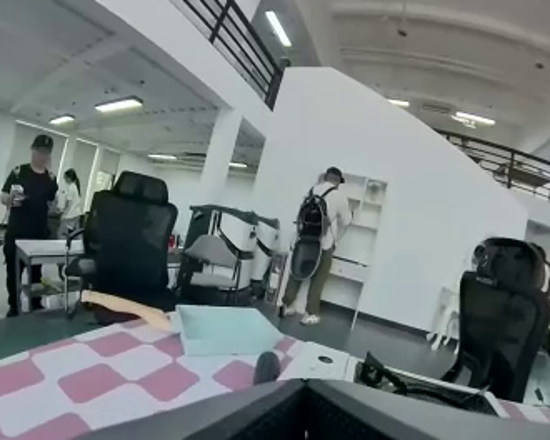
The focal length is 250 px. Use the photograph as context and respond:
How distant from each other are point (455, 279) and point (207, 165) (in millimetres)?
3528

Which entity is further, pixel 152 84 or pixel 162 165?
pixel 162 165

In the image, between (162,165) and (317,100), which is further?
(162,165)

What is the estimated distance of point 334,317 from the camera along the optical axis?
9.772 feet

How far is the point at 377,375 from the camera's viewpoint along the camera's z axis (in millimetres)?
280

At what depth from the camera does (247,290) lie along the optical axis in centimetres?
280.8

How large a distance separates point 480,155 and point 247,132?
4.589 m

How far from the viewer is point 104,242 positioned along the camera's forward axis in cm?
133.4

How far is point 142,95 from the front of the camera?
12.029 ft

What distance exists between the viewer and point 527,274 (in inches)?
22.18

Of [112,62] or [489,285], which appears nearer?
[489,285]

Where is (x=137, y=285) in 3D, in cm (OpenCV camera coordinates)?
(-84.4, 37.7, 141.5)

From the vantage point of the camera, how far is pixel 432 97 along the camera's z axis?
6321 millimetres

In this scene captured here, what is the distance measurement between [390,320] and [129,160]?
6.545 metres

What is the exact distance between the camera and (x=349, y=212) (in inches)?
107.42

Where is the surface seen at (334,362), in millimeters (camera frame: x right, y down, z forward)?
(81, 200, 310)

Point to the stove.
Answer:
(407, 380)

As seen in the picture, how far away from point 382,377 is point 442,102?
8.429 metres
